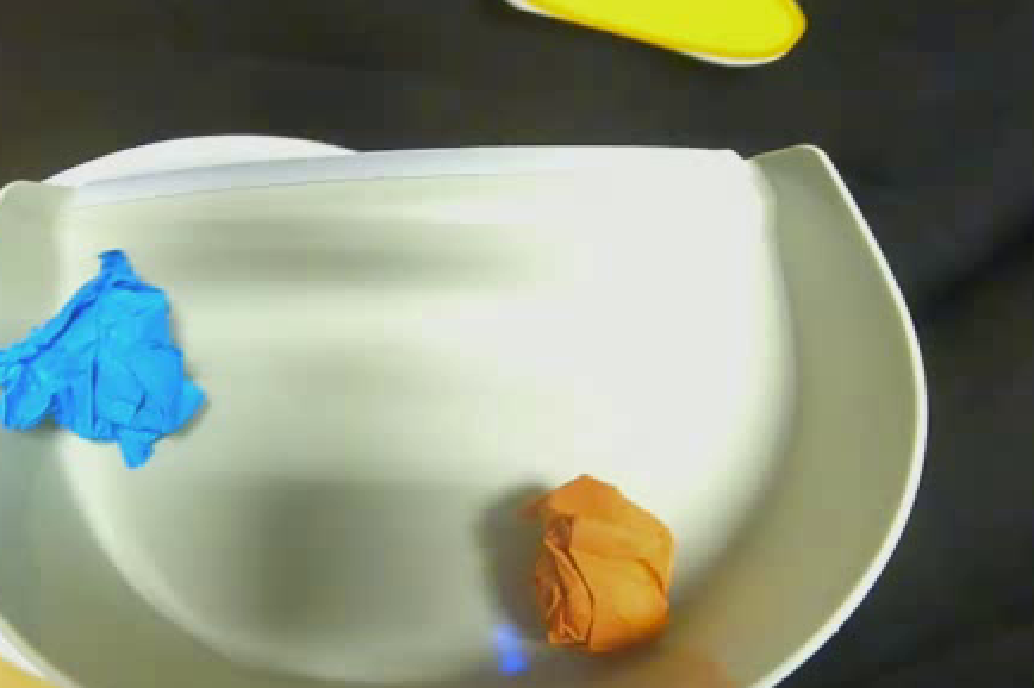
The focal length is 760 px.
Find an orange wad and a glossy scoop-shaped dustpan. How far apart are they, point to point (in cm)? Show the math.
Orange wad: at (603, 563), depth: about 14.4 cm
Glossy scoop-shaped dustpan: at (804, 472), depth: about 14.9 cm
Offset across the image: about 5.0 cm
Depth offset = 14.9 - 14.4 = 0.5 cm
Total distance = sqrt(offset across the image^2 + depth offset^2) = sqrt(5.0^2 + 0.5^2) = 5.0 cm
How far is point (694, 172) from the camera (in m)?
0.171
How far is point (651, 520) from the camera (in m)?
0.151
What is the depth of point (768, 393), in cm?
16.3
